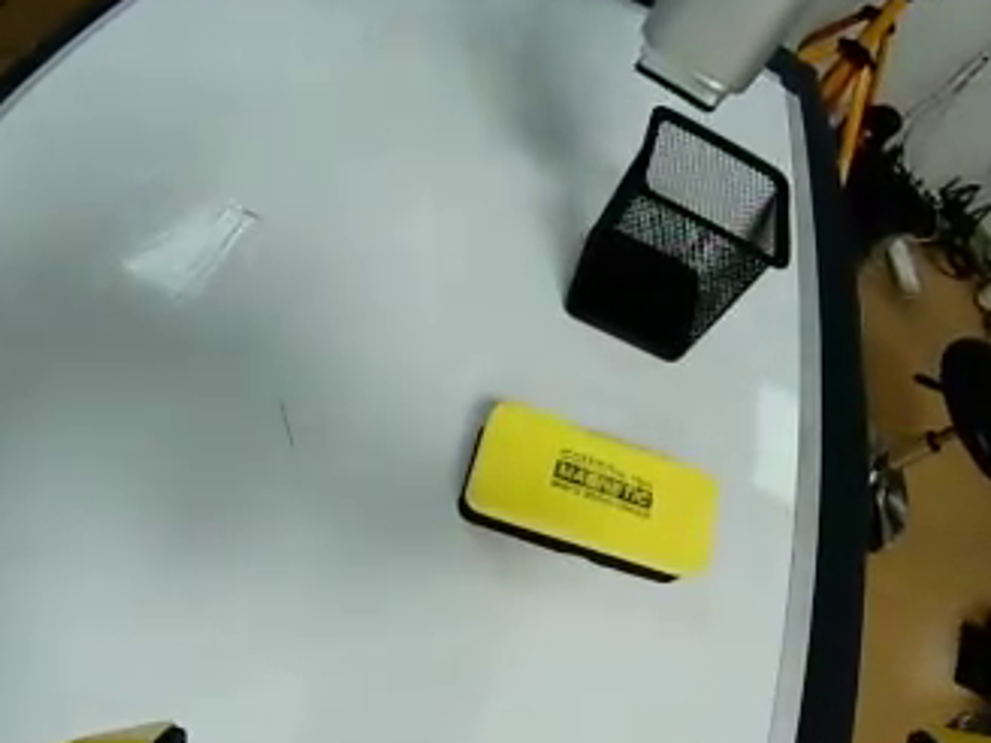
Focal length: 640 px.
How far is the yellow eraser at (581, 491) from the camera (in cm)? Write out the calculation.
Actual size ≈ 11.0 cm
Edges: (476, 456), (711, 535)
Size in pixels = √((711 - 476)² + (535 - 456)²) = 248 px
Distance from the camera = focal length · actual size / size in pixels = 640 · 11.0 / 248 = 28.4 cm
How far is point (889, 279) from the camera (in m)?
1.90
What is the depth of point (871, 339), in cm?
172.0
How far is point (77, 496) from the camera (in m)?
0.22
